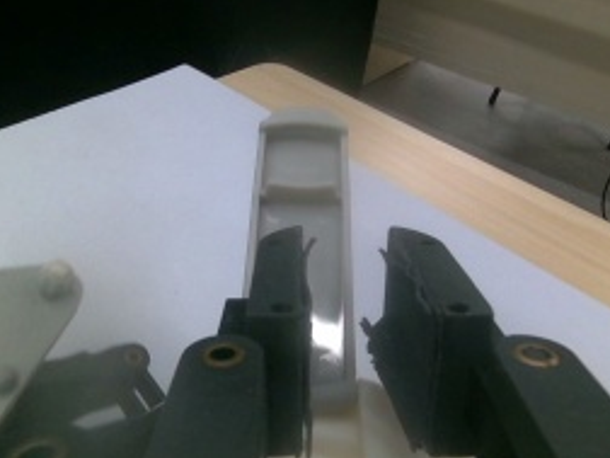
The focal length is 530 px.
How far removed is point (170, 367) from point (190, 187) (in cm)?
13.5

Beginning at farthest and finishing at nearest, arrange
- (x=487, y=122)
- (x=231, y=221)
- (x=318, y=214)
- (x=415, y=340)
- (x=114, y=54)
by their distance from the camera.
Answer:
(x=487, y=122)
(x=114, y=54)
(x=231, y=221)
(x=318, y=214)
(x=415, y=340)

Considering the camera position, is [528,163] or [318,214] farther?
[528,163]

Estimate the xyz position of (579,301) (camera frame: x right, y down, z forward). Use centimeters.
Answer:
(14.4, 3.8, 27.5)

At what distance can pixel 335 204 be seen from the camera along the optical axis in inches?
6.87

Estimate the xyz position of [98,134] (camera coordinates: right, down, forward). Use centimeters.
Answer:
(-15.1, -6.9, 38.4)

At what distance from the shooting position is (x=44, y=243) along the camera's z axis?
0.297 meters

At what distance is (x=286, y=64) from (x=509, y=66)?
0.608m

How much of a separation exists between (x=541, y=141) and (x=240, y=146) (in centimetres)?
145.7

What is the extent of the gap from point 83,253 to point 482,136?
150.8cm

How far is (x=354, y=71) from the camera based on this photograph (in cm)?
132.2

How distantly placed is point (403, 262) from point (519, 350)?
0.029m

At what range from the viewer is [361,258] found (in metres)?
0.295

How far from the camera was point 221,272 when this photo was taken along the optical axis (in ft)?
0.930

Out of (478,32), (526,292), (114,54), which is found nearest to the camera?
(526,292)

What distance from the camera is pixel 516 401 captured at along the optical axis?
6.2 cm

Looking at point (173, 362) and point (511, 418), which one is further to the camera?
point (173, 362)

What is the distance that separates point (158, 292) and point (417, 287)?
210 millimetres

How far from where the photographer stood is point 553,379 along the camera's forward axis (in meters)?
0.064

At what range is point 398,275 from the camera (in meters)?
0.096

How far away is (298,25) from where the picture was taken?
106.1cm

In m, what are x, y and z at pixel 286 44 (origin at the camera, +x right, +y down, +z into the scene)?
(-0.036, -0.369, 1.062)
